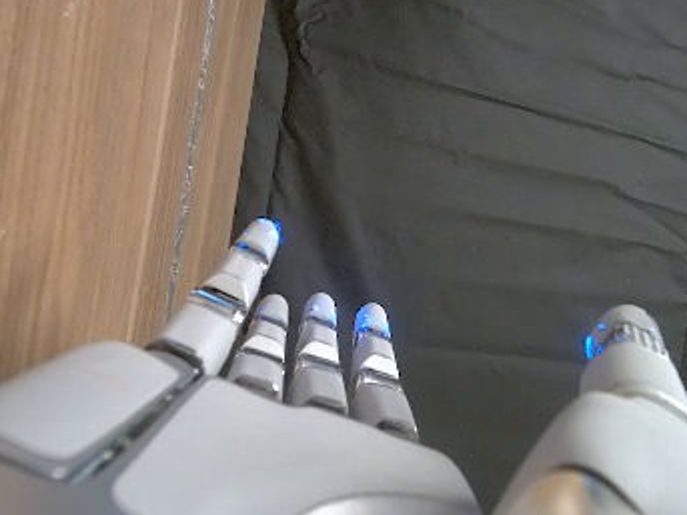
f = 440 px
1. camera to the surface at [405, 29] distance pls
Measure in centimetres.
Approximately 71.4 cm.
2. Find which of the surface at [155, 63] and the surface at [643, 277] lies farther from the camera.
Probably the surface at [643, 277].
3. how far away is the surface at [247, 173] from the surface at [555, 251]
Measure in centimetres.
The distance is about 50.2 cm.
4. how far away is the surface at [425, 29] from the camera in this shot
Measure in centimetres.
Its depth is about 71.8 cm.
